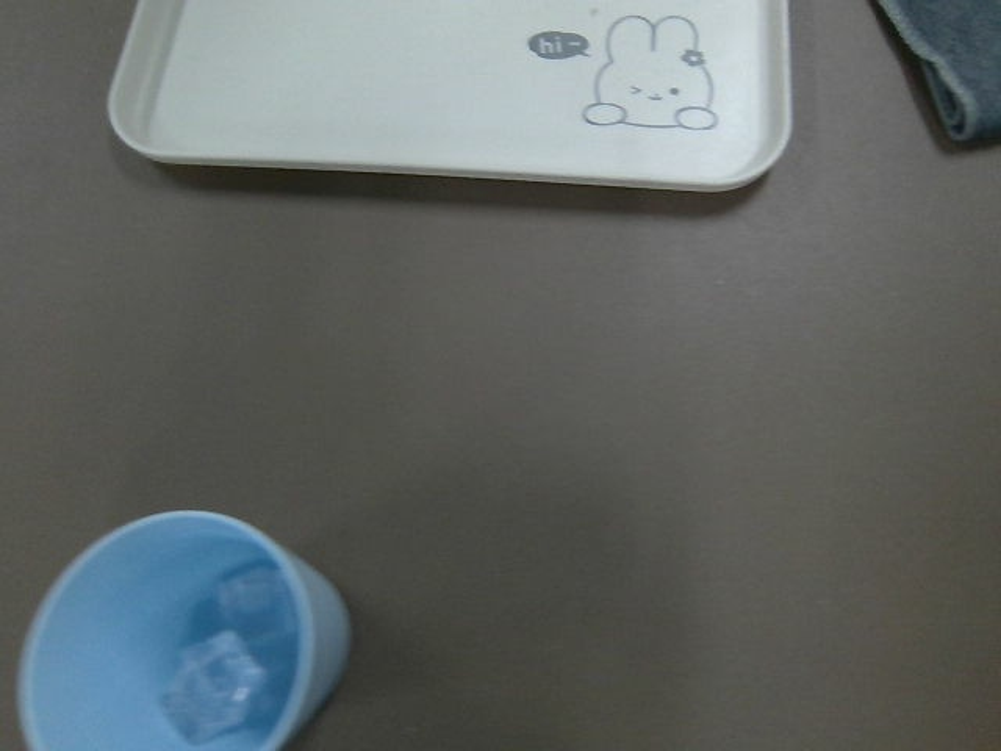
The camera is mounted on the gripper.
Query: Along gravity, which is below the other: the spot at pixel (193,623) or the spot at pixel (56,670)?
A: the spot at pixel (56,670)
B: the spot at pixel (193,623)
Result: B
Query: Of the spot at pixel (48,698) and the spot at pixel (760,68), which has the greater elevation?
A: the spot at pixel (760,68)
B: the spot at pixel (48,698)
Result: B
